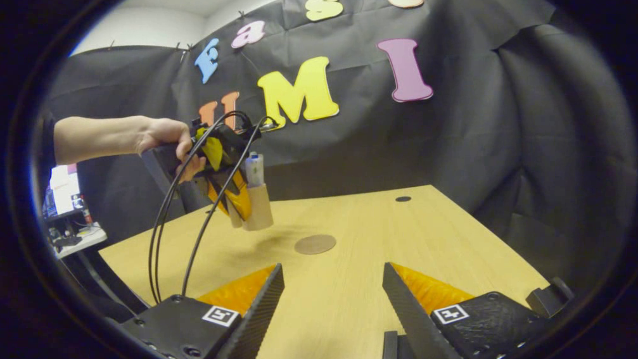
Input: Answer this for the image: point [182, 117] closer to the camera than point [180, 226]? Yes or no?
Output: No.
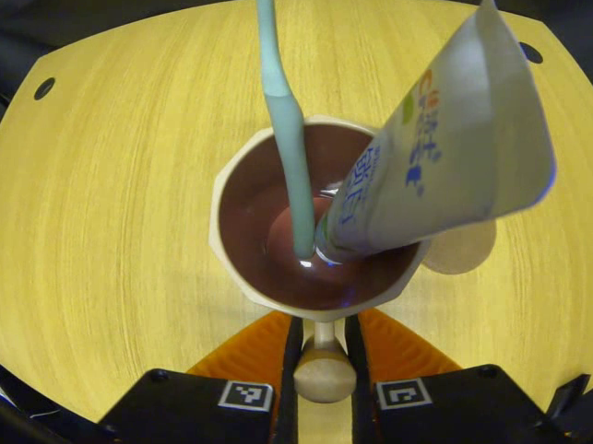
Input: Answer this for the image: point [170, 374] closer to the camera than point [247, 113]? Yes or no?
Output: Yes.
